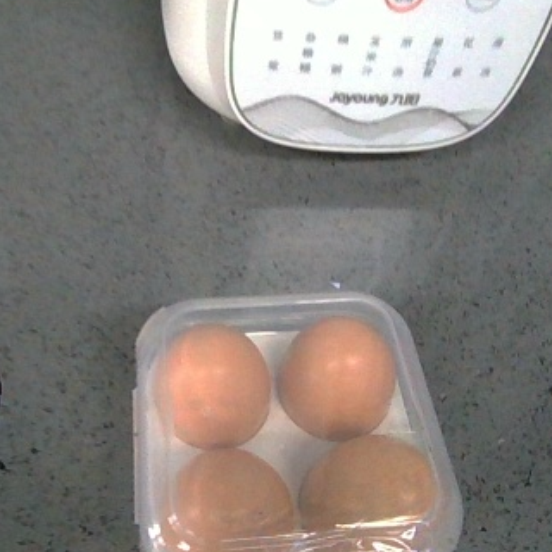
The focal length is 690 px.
Input: Per the end effector's camera, does it need to go up or down to point at the top egg at <214, 376>?
Output: down
Input: how far ahead along the gripper direction is the top egg at <214, 376>
Measure in m. Leave out the unit.
Output: 0.099
Input: Where is the top egg at <214, 376> left-right relative to the gripper fingers, and how far? Measure in m.
Output: left by 0.009
